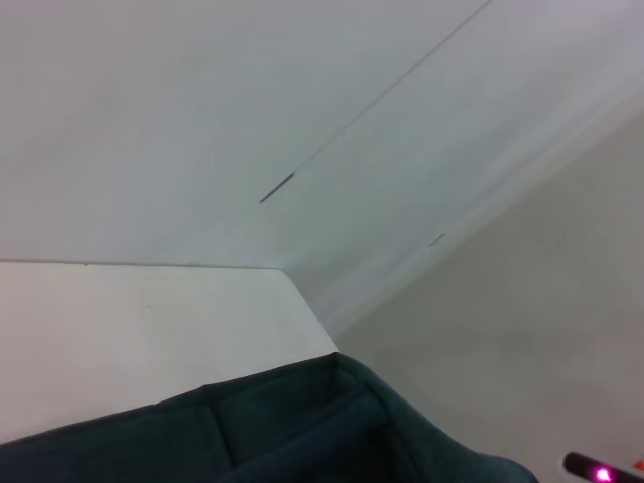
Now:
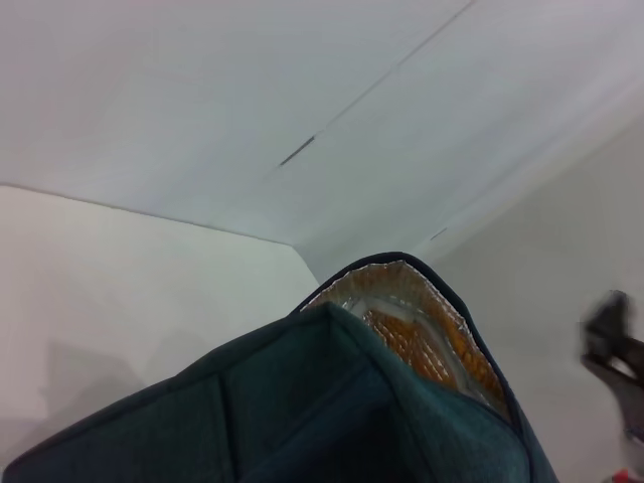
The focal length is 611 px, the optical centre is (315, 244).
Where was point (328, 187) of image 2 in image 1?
[311, 215]
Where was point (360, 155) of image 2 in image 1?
[342, 184]
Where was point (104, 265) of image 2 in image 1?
[67, 326]
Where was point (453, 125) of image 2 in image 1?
[439, 146]
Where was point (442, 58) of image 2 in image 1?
[420, 91]
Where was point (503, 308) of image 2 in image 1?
[504, 310]
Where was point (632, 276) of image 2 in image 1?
[635, 276]
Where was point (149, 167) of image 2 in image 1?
[114, 220]
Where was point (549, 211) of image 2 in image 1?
[550, 212]
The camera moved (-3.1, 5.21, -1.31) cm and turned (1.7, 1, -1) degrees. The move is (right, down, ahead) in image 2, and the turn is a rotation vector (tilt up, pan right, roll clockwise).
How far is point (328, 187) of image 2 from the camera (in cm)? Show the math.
Same point in image 1: (311, 215)
Lens distortion: small
With the camera's turn undone = (311, 215) rotated by (-1.7, -1, 1) degrees = (301, 233)
Shift in y = 233 - 187 = 46 px
Pixels from centre = 233 - 244 = -11 px
Depth = (focal length × move down - pixels from centre × move ahead) / shift = (611 × 5.21 - (-11) × (-1.31)) / 46 = (3183.31 - 14.41) / 46 = 3168.9 / 46 = 68.9 cm
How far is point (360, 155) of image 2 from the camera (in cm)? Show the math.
Same point in image 1: (342, 184)
Lens distortion: small
With the camera's turn undone = (342, 184) rotated by (-1.7, -1, 1) degrees = (332, 203)
Shift in y = 203 - 155 = 48 px
Pixels from centre = 203 - 244 = -41 px
Depth = (focal length × move down - pixels from centre × move ahead) / shift = (611 × 5.21 - (-41) × (-1.31)) / 48 = (3183.31 - 53.71) / 48 = 3129.6 / 48 = 65.2 cm
